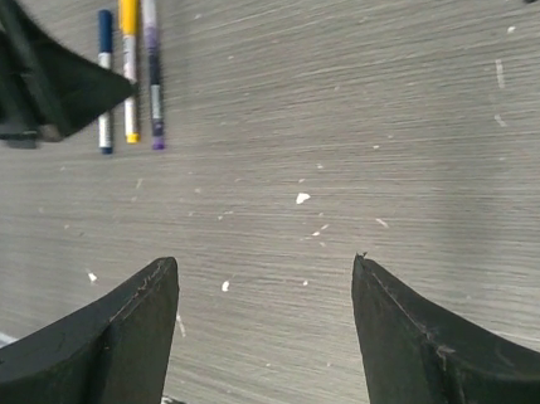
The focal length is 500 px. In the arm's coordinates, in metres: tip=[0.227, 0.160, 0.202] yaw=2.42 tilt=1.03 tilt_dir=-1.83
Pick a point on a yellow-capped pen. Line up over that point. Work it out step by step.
Yellow-capped pen: pixel (127, 1)
Going straight down, the gripper lands at: (451, 235)
Gap right in the picture ≈ -0.285 m
Gap up in the picture ≈ 0.207 m
Picture right, in the arm's axes = (cos(yaw), sin(yaw)) = (cos(2.42), sin(2.42)) = (-0.751, 0.661)
Picture up, in the arm's axes = (-sin(yaw), cos(yaw)) = (-0.661, -0.751)
Move = gap right × picture right + gap up × picture up = -0.285 × (-0.751, 0.661) + 0.207 × (-0.661, -0.751) = (0.077, -0.344) m
Goal = tip + move = (0.227, 0.160) + (0.077, -0.344) = (0.304, -0.184) m
Length of the move = √(0.077² + (-0.344)²) = 0.353 m
Lined up before moving (within 0.02 m)? 0.353 ≥ 0.02, so no
